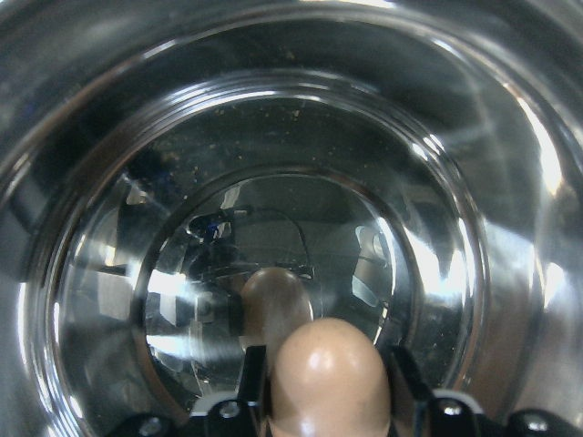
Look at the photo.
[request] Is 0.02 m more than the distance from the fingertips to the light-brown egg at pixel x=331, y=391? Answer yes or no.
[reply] No
